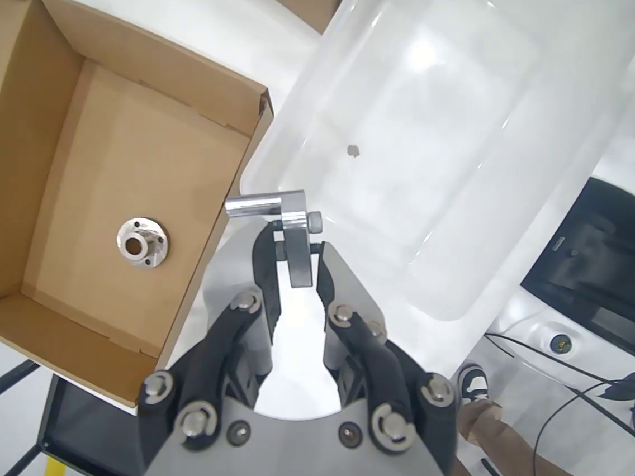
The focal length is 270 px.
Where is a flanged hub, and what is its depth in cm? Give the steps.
Location: (142, 243)
Opposite edges: (142, 217), (142, 268)
Size in pixels = 268 - 217 = 51 px
Actual size ≈ 5.6 cm
Depth = focal length * actual size / size in pixels = 270 * 5.6 / 51 = 29.6 cm
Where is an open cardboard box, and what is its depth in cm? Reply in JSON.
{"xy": [1, 136], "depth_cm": 22.4}
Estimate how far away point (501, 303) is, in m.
0.297
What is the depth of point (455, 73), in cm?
25.4
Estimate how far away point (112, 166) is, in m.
0.278
